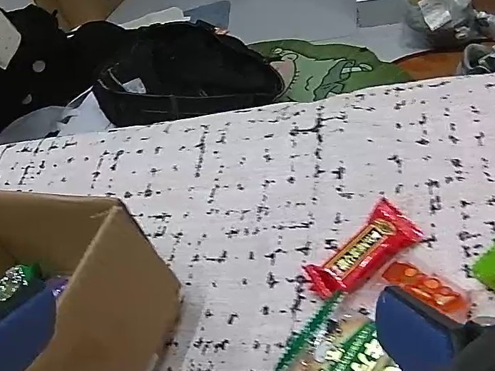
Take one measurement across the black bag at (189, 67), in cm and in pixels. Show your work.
Real size ≈ 38.3 cm
Opposite edges: (94, 83), (262, 56)
Apparent size = √((262 − 94)² + (83 − 56)²) = 170 px
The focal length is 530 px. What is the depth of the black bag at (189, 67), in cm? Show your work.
Depth = focal length × real size ÷ apparent size = 530 × 38.3 ÷ 170 = 119.4 cm
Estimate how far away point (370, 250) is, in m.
0.30
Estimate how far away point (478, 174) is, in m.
0.32
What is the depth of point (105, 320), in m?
0.27
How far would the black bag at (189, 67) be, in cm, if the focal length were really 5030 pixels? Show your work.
Depth = focal length × real size ÷ apparent size = 5030 × 38.3 ÷ 170 = 1133.2 cm
